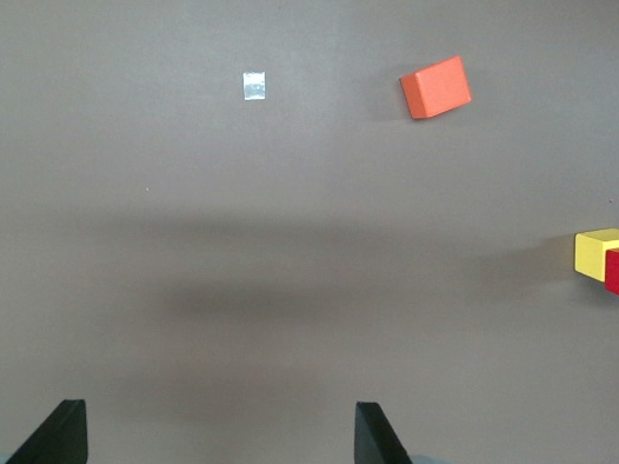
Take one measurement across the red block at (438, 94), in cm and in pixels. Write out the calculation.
Actual size ~ 4.9 cm
Edge pixels: (428, 67), (445, 111)
Size in pixels = sqrt((445 - 428)**2 + (111 - 67)**2) = 47 px
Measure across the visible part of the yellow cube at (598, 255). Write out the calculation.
Actual size ~ 6.0 cm
Edge pixels: (598, 230), (598, 279)
Size in pixels = 279 - 230 = 49 px
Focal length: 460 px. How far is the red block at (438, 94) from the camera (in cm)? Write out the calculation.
Depth = focal length * actual size / size in pixels = 460 * 4.9 / 47 = 48.0 cm
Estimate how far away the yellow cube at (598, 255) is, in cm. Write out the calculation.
Depth = focal length * actual size / size in pixels = 460 * 6.0 / 49 = 56.3 cm
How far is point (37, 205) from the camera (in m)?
0.538
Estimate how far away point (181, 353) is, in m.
0.585
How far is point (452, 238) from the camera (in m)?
0.556
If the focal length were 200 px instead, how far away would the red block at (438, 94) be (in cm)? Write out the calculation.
Depth = focal length * actual size / size in pixels = 200 * 4.9 / 47 = 20.9 cm
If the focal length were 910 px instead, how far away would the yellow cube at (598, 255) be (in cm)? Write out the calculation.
Depth = focal length * actual size / size in pixels = 910 * 6.0 / 49 = 111.4 cm
